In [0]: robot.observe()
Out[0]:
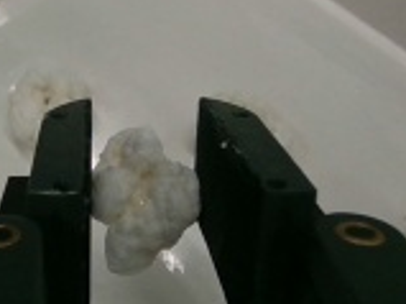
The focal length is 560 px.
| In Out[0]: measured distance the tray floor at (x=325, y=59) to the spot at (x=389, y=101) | 21 mm |
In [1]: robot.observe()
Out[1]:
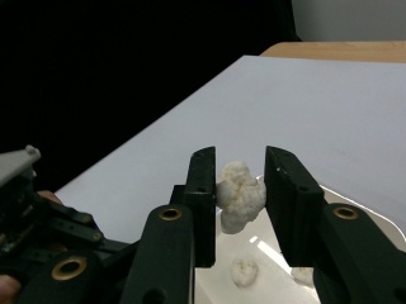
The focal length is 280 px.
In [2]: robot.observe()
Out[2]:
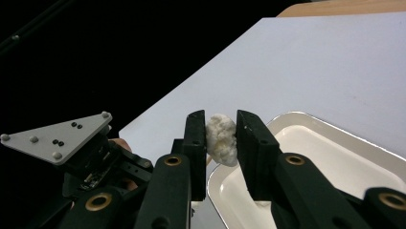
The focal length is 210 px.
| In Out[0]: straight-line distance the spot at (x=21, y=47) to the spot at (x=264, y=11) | 77 mm |
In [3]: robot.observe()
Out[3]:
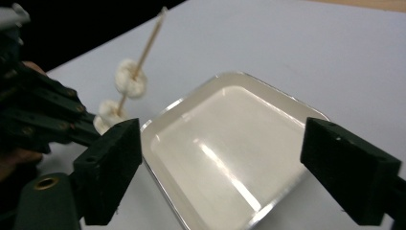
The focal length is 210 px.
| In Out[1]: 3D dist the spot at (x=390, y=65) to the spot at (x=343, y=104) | 93 mm |
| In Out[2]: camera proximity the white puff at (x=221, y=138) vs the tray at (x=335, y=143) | the white puff |
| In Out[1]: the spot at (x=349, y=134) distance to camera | 299 mm |
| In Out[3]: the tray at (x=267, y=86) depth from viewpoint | 226 mm |
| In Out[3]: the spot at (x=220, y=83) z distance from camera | 265 mm |
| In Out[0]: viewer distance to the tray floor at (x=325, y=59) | 169 mm |
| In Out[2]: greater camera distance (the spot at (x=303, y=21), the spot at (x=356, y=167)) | the spot at (x=303, y=21) |
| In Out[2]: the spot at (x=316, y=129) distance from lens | 236 mm |
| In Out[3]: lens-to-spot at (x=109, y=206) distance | 70 mm |
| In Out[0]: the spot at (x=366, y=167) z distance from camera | 151 mm |
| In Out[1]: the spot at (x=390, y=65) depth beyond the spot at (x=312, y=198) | 288 mm |
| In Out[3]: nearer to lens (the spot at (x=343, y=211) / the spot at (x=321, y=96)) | the spot at (x=343, y=211) |
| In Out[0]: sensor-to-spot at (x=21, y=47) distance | 167 mm |
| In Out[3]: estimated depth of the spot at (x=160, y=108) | 276 mm |
